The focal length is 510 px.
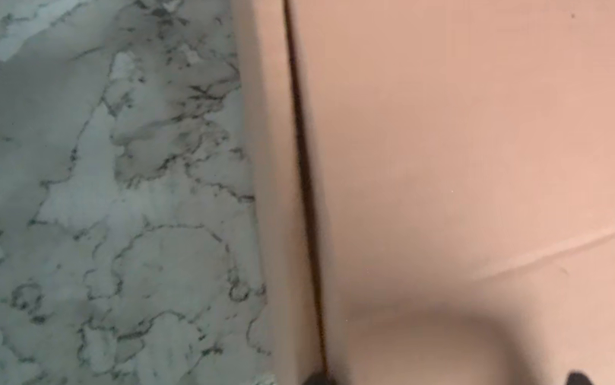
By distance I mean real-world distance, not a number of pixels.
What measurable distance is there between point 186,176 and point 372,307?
6.4 cm

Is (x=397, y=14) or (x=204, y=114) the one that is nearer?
(x=397, y=14)

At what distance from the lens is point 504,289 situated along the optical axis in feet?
0.300

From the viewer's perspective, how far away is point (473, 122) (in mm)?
91

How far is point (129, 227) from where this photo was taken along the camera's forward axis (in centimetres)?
13.1

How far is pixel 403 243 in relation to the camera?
87 mm

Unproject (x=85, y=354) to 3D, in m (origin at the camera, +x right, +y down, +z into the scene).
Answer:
(-0.045, 0.031, 0.132)

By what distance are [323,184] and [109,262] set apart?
6.6cm

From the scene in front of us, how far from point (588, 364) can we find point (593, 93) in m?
0.052

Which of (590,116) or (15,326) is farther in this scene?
(15,326)

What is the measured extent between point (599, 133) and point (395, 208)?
0.050 metres

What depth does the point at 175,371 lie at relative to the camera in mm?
136

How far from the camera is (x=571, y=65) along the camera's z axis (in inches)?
3.79

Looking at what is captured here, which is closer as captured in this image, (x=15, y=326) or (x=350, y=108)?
(x=350, y=108)

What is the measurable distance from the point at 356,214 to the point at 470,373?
3.3 centimetres

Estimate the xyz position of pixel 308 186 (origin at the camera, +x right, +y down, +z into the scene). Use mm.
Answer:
(1, -1, 87)

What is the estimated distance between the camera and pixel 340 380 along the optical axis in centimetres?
8.8

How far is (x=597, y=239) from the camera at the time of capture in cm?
9.7

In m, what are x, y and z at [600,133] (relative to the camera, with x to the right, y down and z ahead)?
(0.063, -0.011, 0.098)

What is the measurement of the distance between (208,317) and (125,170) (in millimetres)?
37

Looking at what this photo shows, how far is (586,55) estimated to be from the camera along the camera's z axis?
0.318 ft
